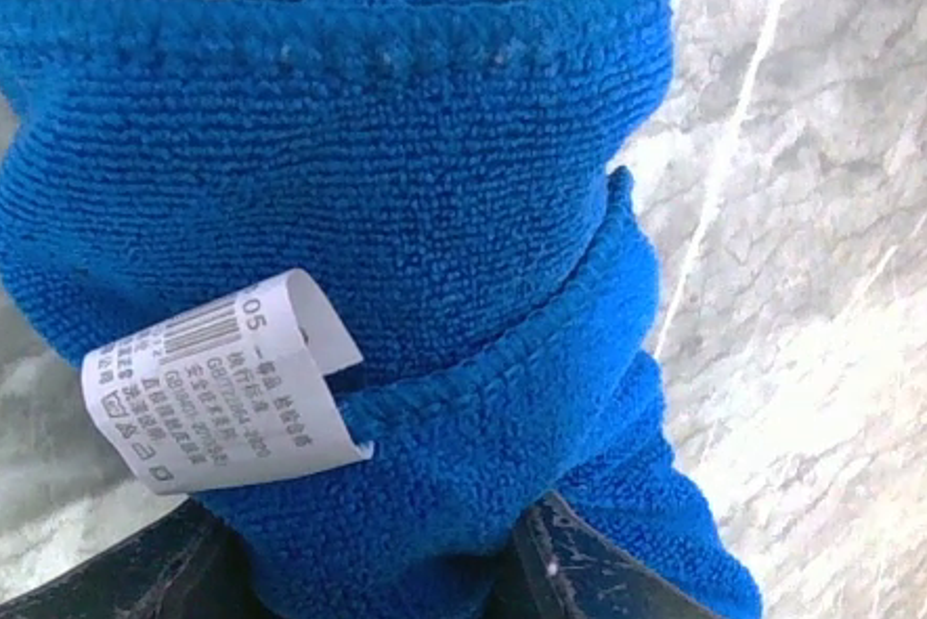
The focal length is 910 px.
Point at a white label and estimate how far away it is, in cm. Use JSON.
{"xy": [208, 401], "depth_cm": 9.6}
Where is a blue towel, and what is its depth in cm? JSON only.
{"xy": [351, 124], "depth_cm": 8.7}
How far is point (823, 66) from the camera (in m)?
0.207
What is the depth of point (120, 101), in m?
0.086
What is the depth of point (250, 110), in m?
0.086
